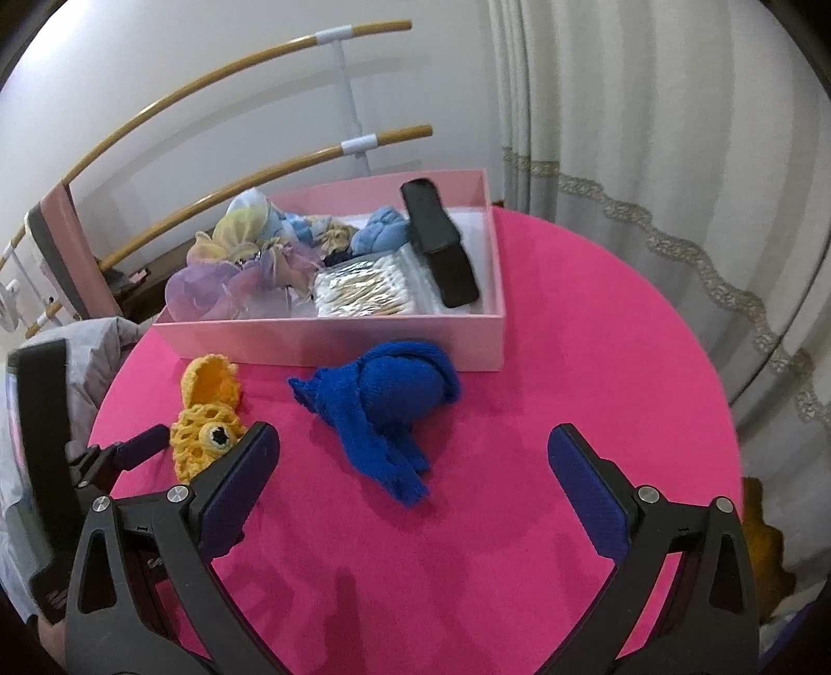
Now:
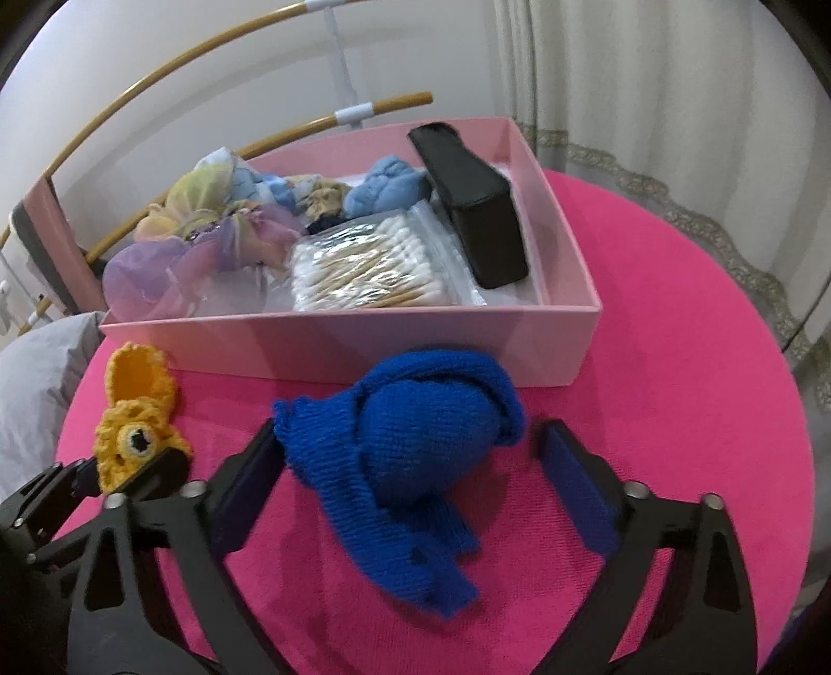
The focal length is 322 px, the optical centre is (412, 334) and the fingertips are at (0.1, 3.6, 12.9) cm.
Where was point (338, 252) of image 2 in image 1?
[347, 280]
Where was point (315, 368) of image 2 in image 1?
[329, 357]
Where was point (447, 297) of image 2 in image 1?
[418, 312]
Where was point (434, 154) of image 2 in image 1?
[415, 209]
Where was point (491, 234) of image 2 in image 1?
[448, 270]
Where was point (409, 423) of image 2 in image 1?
[388, 379]
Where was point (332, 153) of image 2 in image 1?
[341, 195]
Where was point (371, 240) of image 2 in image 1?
[370, 273]
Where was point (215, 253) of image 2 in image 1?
[258, 276]
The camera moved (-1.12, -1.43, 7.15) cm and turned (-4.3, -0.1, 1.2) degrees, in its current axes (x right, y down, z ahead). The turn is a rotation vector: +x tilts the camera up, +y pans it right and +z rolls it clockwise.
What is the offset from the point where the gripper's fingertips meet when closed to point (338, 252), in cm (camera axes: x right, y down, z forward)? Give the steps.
In image 1: (347, 280)
Lens distortion: small
With the camera's turn undone = (347, 280) rotated by (4.3, 0.1, -1.2) degrees = (345, 256)
Parallax in x = 345 - 338 = 7 px, too small to triangulate
Depth ≈ 14.9 cm
Right of the camera ≈ -3.5 cm
Down from the camera ≈ -4.0 cm
From the fingertips = (right, down, depth) - fingertips = (-3.5, -4.0, 14.9) - (0.1, 3.6, 12.9) = (-3.6, -7.6, 2.0) cm
Between the fingers? no
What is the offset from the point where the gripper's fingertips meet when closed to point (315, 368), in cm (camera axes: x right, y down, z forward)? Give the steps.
In image 1: (329, 357)
Lens distortion: small
With the camera's turn undone = (329, 357) rotated by (4.3, 0.1, -1.2) degrees = (330, 335)
Parallax in y = 335 - 368 = -33 px
Pixels from centre = 335 - 334 = 1 px
Depth = (focal length · move down - pixels from centre · move ahead) / parallax = (322 · (-1.43) - 1 · 7.15) / (-33) = (-460.46 - 7.15) / (-33) = -467.61 / (-33) = 14.2 cm
Right of the camera ≈ -4.4 cm
Down from the camera ≈ 1.6 cm
From the fingertips = (right, down, depth) - fingertips = (-4.4, 1.6, 14.2) - (0.1, 3.6, 12.9) = (-4.5, -2.0, 1.3) cm
Between the fingers? no
